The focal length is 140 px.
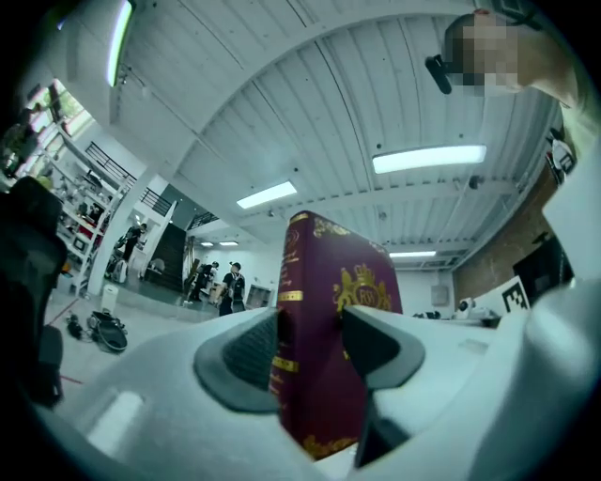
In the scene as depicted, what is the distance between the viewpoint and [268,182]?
2319mm

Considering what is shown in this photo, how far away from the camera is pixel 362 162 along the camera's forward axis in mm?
1644

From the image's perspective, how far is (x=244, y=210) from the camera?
328.6cm

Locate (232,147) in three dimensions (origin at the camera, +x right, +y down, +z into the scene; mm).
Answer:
(-1100, -1335, 1734)

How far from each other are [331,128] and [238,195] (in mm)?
2264

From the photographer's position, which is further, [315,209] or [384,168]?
[315,209]

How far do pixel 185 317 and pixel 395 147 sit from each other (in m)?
4.682

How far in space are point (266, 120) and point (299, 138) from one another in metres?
0.451

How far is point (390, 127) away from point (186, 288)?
608.7 centimetres

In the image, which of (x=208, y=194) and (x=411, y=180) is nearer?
(x=411, y=180)

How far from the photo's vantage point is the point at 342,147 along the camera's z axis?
153.9 centimetres

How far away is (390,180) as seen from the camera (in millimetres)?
1784

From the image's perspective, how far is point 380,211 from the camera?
2420mm

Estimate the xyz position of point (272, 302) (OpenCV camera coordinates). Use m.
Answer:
(-0.882, 1.682, 3.388)

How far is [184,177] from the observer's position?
2422 millimetres

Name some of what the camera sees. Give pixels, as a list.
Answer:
- book [324,282]

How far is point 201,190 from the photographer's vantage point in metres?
2.780

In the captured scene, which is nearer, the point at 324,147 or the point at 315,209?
the point at 324,147
